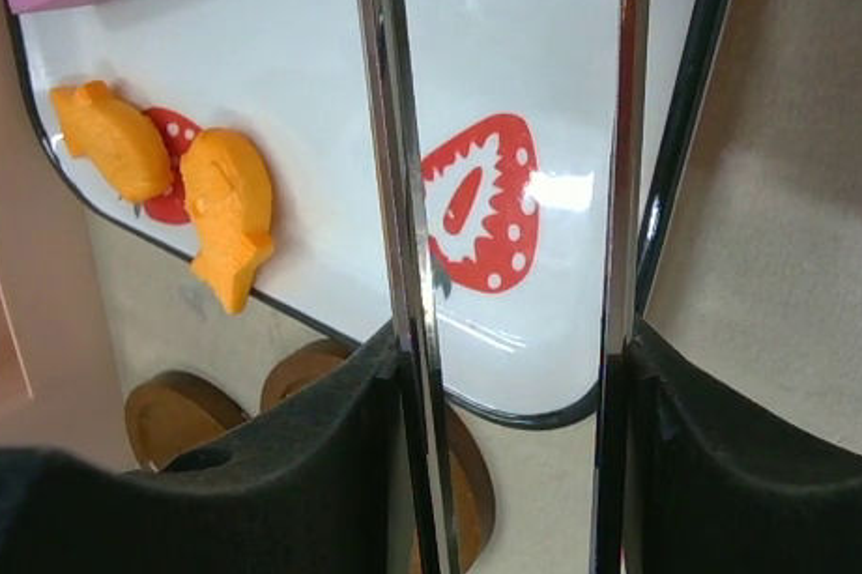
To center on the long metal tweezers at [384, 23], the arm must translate left.
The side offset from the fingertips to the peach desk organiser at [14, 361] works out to 25 centimetres left.
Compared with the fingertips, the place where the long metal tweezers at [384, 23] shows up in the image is higher.
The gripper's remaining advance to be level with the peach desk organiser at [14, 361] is 10 centimetres.
